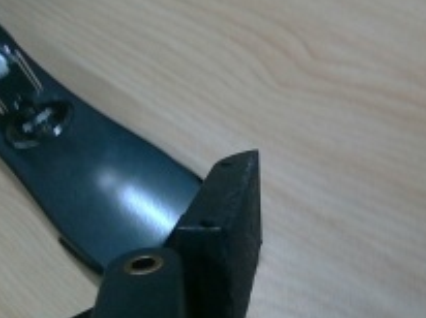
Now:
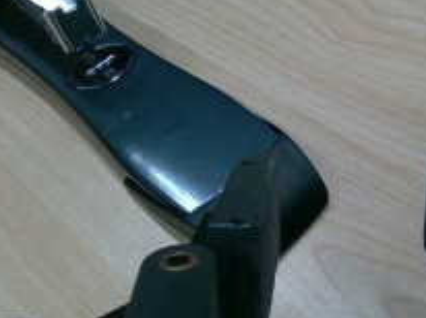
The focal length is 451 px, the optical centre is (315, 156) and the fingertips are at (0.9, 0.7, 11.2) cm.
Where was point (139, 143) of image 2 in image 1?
[74, 202]
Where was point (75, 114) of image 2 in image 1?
[11, 172]
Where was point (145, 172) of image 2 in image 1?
[79, 232]
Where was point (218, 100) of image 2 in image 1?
[153, 156]
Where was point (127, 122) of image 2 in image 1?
[62, 181]
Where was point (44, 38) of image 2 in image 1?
out of view
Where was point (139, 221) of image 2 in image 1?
[73, 281]
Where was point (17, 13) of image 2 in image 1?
out of view
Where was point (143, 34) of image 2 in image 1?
[85, 82]
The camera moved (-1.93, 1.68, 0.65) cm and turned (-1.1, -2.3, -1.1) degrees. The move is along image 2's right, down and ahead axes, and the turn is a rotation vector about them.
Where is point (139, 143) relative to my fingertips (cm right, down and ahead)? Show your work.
Match in image 1: (74, 202)
Lens distortion: small
With the camera's turn undone = (74, 202) rotated by (1.1, 2.3, 1.1) degrees = (96, 188)
Shift in y = 188 − 143 = 45 px
Pixels from centre = 188 − 156 = 32 px
Depth = (focal length × move down − pixels from centre × move ahead) ÷ shift = (451 × 1.68 − 32 × 0.65) ÷ 45 = (757.68 − 20.8) ÷ 45 = 736.88 ÷ 45 = 16.4 cm
Right of the camera = (x − centre x) × depth ÷ focal length = (139 − 315) × 16.4 ÷ 451 = -6.4 cm
Down from the camera = (y − centre y) × depth ÷ focal length = (143 − 156) × 16.4 ÷ 451 = -0.5 cm
From the fingertips = (right, down, depth) − fingertips = (-6.4, -0.5, 16.4) − (0.9, 0.7, 11.2) = (-7.3, -1.2, 5.2) cm
Between the fingers? no
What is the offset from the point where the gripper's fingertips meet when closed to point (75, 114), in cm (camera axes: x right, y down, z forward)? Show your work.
Match in image 1: (11, 172)
Lens distortion: small
With the camera's turn undone = (11, 172) rotated by (1.1, 2.3, 1.1) degrees = (37, 158)
Shift in y = 158 − 114 = 44 px
Pixels from centre = 158 − 156 = 2 px
Depth = (focal length × move down − pixels from centre × move ahead) ÷ shift = (451 × 1.68 − 2 × 0.65) ÷ 44 = (757.68 − 1.3) ÷ 44 = 756.38 ÷ 44 = 17.2 cm
Right of the camera = (x − centre x) × depth ÷ focal length = (75 − 315) × 17.2 ÷ 451 = -9.2 cm
Down from the camera = (y − centre y) × depth ÷ focal length = (114 − 156) × 17.2 ÷ 451 = -1.6 cm
From the fingertips = (right, down, depth) − fingertips = (-9.2, -1.6, 17.2) − (0.9, 0.7, 11.2) = (-10.1, -2.3, 6.0) cm
Between the fingers? no
